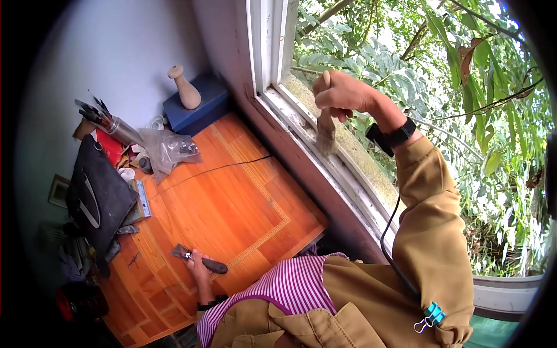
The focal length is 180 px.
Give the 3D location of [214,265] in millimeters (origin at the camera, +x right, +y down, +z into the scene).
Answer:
(-200, 247, 415)

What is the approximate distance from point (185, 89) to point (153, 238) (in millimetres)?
476

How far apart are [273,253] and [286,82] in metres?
0.495

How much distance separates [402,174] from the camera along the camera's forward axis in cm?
25.3

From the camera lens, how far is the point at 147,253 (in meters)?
0.429

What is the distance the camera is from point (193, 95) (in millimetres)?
406

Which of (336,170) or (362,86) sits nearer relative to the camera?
(362,86)

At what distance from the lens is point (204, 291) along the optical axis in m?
0.357

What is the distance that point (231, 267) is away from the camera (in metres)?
0.452

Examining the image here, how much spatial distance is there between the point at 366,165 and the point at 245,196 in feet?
1.149

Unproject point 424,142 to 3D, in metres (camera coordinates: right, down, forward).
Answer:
(0.210, -0.051, 0.211)

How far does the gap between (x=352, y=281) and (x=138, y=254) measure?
0.690 meters

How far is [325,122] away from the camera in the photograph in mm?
325

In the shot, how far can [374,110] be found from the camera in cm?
23.5

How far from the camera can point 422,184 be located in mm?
221

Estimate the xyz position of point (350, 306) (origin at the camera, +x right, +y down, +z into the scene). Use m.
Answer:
(0.060, 0.125, 0.130)

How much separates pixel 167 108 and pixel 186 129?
101 millimetres

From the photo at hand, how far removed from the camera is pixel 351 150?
0.442 metres

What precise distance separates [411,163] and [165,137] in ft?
2.021
